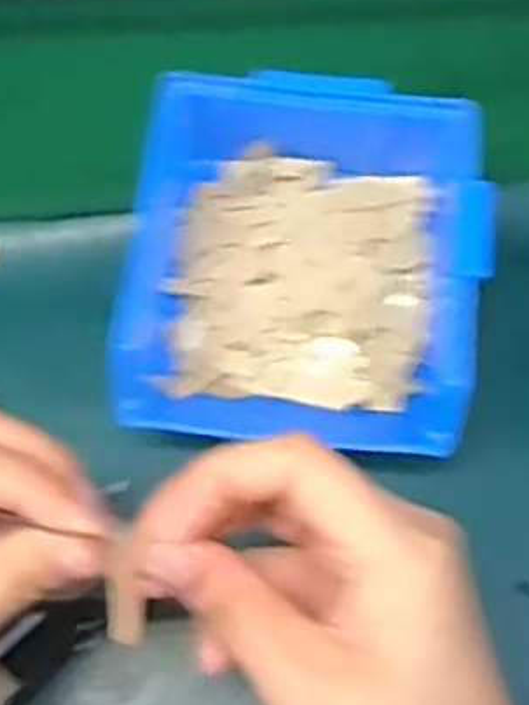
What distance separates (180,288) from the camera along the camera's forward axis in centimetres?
43.1

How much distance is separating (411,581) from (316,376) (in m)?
0.151

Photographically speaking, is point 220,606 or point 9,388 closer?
point 220,606

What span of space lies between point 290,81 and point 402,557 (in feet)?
0.662

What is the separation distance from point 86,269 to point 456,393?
0.537 ft

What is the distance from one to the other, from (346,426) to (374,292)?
0.060 m

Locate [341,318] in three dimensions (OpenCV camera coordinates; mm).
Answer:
(31, -14, 411)

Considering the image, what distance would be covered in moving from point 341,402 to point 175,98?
0.134m

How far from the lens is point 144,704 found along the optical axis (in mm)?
394

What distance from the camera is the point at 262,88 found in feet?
1.290

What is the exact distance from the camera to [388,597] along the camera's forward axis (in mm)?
272

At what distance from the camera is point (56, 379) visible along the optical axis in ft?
1.380

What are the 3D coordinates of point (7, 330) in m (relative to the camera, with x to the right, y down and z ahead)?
(-0.105, -0.009, 0.428)

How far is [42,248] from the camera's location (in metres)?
0.436

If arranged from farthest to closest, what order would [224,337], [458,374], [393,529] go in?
[224,337], [458,374], [393,529]

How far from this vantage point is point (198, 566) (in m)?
0.287

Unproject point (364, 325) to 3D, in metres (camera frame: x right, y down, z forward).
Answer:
(0.041, -0.011, 0.419)

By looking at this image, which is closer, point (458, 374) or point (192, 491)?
point (192, 491)

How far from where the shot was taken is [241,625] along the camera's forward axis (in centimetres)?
28.4

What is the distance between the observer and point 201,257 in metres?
0.430

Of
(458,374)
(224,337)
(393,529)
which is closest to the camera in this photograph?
(393,529)

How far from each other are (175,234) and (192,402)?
7.9cm

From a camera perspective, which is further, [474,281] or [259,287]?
[259,287]
